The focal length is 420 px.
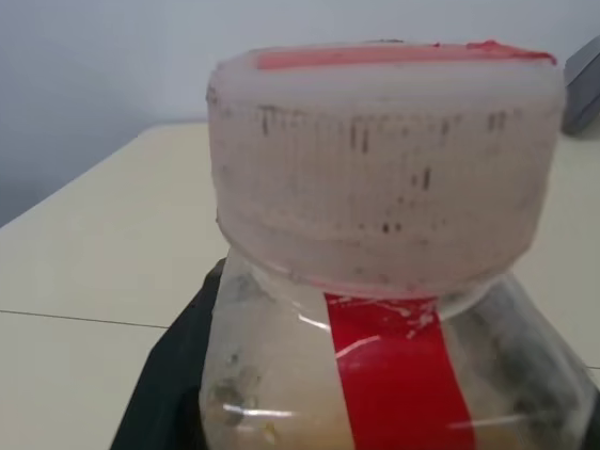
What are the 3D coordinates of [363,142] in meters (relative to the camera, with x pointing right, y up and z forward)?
(0.012, 0.016, 0.081)

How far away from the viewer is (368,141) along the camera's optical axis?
0.265ft

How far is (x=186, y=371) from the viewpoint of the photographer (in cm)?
6.3

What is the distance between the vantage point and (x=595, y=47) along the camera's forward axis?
0.356 meters

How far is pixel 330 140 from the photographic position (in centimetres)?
7.9

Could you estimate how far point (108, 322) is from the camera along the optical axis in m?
0.273

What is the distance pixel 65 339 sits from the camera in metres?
0.266

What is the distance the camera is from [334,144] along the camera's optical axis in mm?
80

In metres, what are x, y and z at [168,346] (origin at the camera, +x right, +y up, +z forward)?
(-0.021, -0.019, 0.068)

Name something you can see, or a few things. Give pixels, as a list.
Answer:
- bottle (394, 286)

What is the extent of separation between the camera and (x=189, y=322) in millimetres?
70

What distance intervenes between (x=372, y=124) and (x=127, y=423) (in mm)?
64
